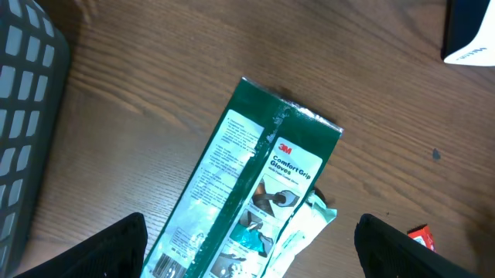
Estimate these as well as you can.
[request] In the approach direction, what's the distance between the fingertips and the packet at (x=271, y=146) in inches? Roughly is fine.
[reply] 8
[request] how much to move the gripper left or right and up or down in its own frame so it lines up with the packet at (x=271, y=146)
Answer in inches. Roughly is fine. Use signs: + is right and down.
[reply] (+1, +3)
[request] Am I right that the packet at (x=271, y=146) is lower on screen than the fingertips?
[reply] no
